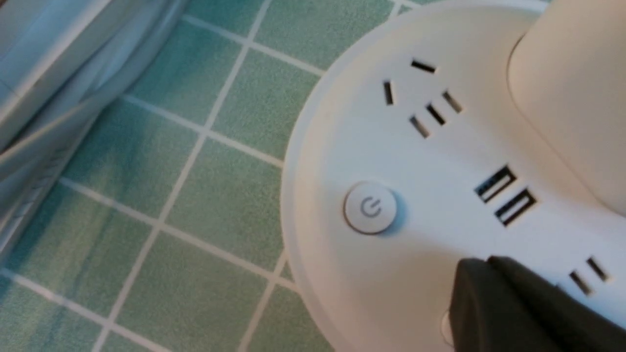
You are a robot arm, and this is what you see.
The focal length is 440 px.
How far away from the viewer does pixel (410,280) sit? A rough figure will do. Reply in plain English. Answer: I'd say 128 millimetres.
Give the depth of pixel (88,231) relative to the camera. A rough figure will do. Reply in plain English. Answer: Around 165 millimetres.
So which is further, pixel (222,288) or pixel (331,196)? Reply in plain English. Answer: Probably pixel (222,288).
